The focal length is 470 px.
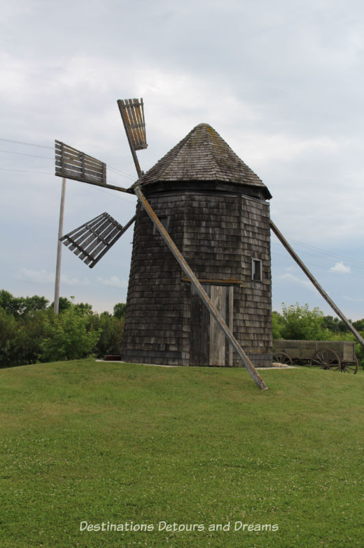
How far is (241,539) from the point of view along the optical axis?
5680 mm

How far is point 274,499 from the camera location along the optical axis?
6.61 m

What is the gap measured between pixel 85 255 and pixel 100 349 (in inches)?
490

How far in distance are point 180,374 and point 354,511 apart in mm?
7862

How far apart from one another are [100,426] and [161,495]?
10.7ft

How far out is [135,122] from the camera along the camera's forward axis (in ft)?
67.0

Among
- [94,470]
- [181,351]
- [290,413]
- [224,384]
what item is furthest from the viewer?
[181,351]

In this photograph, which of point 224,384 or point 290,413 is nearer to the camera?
point 290,413

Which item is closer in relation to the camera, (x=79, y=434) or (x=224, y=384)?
(x=79, y=434)

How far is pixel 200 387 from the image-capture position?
12.6 meters

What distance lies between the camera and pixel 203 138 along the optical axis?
18.7m

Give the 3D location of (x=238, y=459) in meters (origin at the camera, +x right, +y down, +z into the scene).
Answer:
(0.97, 3.17, 7.99)

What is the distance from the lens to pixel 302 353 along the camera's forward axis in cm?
2097

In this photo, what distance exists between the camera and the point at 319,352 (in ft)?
67.3

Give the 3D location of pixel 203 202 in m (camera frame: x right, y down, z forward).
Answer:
(0.76, -2.52, 16.47)

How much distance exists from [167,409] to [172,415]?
0.45 meters

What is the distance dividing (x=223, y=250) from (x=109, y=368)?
5.52 m

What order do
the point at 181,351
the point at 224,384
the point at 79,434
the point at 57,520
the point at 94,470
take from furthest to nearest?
the point at 181,351 → the point at 224,384 → the point at 79,434 → the point at 94,470 → the point at 57,520

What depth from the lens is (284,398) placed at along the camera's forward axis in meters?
11.9

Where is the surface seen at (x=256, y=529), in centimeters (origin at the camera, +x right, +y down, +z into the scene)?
(93, 319, 586)

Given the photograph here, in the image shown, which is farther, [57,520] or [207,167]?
[207,167]

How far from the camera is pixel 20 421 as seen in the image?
9.94 m

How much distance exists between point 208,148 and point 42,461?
43.8 ft
